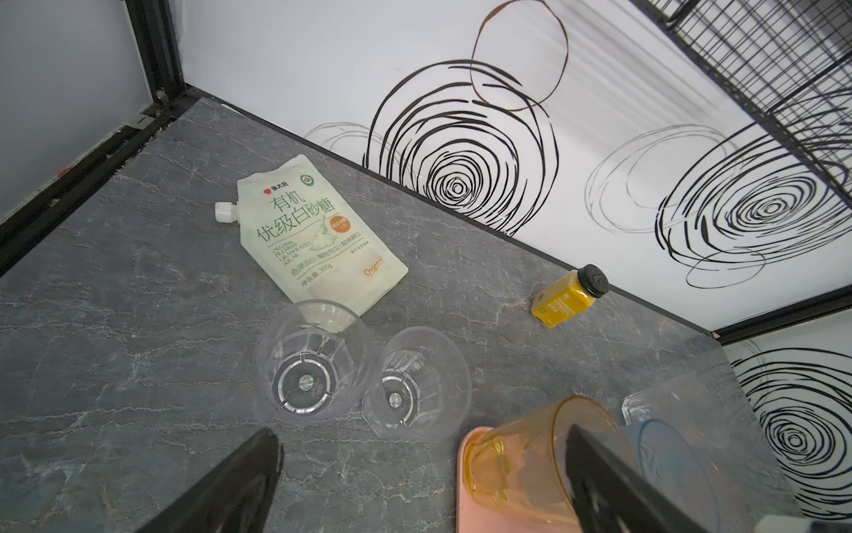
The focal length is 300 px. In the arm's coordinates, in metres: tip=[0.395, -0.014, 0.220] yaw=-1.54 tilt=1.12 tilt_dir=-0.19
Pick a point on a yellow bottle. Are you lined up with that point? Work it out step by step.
Yellow bottle: pixel (566, 298)
Spot straight below the gripper: (315, 477)
Error right in the image ≈ 0.289 m
Error up in the image ≈ 0.195 m
Image right, in the arm's axes = (cos(yaw), sin(yaw)) = (cos(-1.54), sin(-1.54)) = (0.031, -1.000)
Image up, in the arm's axes = (-sin(yaw), cos(yaw)) = (1.000, 0.031)
Move = error right · image right + error up · image up = 0.289 · (0.031, -1.000) + 0.195 · (1.000, 0.031) = (0.204, -0.283) m
Goal = tip + move = (0.395, -0.014) + (0.204, -0.283) = (0.599, -0.297) m
Length of the move = √(0.204² + (-0.283)²) = 0.349 m
Lined up (within 0.02 m)? 0.349 ≥ 0.02, so no
